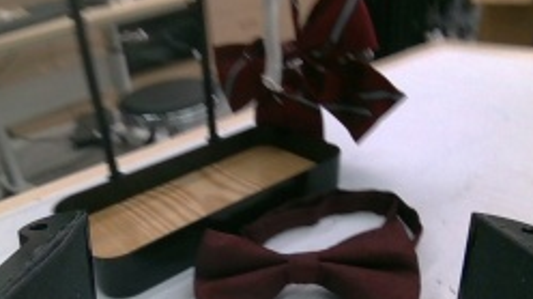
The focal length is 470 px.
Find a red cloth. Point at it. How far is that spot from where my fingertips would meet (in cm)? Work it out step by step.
Where the fingertips would meet: pixel (270, 243), depth ≈ 11.4 cm
Red cloth: pixel (364, 269), depth ≈ 24.7 cm
Forward = object depth − fingertip depth = 24.7 − 11.4 = 13.3 cm
Right of the fingertips ≈ 6.1 cm
Down from the fingertips ≈ 2.3 cm
Straight-line distance = √(forward² + right² + down²) = √(13.3² + 6.1² + 2.3²) = 14.8 cm
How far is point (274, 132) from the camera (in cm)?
41.2
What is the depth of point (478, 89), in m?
0.516
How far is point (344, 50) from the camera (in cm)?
34.0
